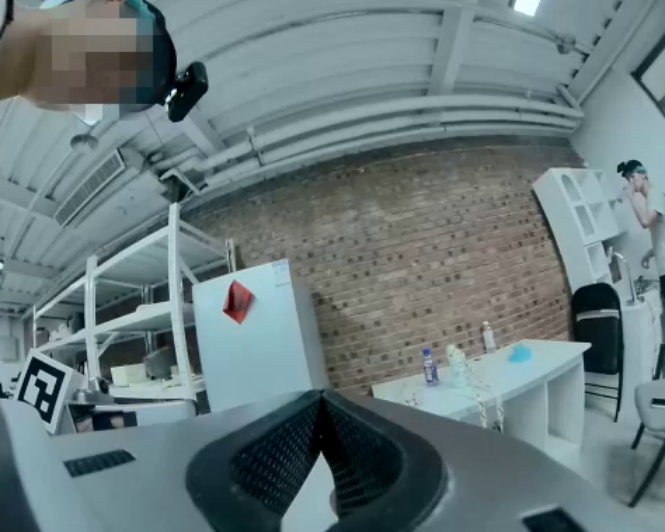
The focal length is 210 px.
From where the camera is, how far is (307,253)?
5.015 feet

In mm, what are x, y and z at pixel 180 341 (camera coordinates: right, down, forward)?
(-695, 338, 802)

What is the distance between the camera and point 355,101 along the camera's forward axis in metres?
1.56

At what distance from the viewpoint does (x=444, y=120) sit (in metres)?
1.43

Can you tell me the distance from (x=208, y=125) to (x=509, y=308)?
2636 mm

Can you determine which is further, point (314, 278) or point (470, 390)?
point (314, 278)

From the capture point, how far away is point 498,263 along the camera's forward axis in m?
1.36

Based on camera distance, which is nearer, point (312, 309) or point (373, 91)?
point (312, 309)

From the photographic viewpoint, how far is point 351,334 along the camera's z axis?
4.460 ft

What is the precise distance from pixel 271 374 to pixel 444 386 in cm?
86.1

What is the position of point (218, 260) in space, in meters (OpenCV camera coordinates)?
(-0.870, -0.052, 1.500)

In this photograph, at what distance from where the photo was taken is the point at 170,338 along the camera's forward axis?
4.771ft

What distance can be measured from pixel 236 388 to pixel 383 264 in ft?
3.78

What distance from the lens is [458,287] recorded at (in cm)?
135.8

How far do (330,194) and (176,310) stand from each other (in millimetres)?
1309

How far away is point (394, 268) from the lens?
1436 mm
